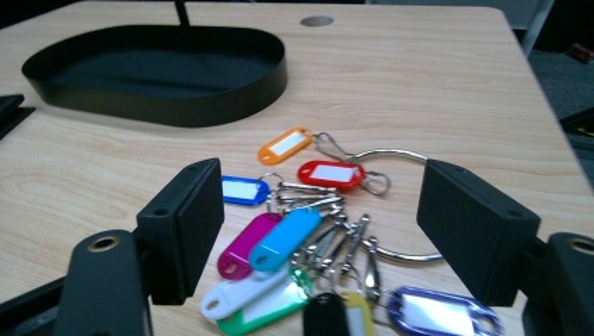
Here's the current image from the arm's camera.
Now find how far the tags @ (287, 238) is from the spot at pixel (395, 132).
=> Approx. 132 mm.
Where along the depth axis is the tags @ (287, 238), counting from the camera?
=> Approx. 160 mm.
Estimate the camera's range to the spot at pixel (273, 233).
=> Approx. 165 mm.
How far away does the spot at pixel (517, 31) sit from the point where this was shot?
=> Approx. 1335 mm.
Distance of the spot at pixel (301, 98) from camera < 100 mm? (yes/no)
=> No.
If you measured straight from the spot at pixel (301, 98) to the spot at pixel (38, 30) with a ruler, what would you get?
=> Approx. 498 mm.
